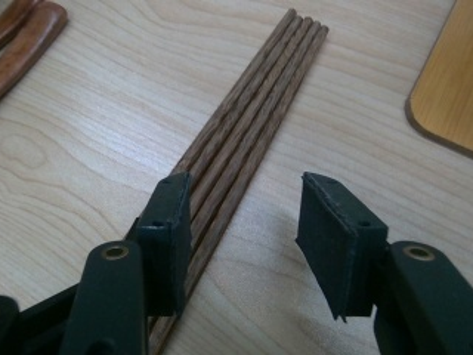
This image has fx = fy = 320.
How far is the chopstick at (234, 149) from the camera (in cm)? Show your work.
Real size: about 2.7 cm
Opposite edges: (202, 133), (260, 163)
Apparent size = sqrt((260 - 202)^2 + (163 - 133)^2) = 65 px
Depth = focal length * real size / apparent size = 320 * 2.7 / 65 = 13.3 cm
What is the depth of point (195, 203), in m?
0.12
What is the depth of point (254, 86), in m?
0.14
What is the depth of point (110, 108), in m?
0.15
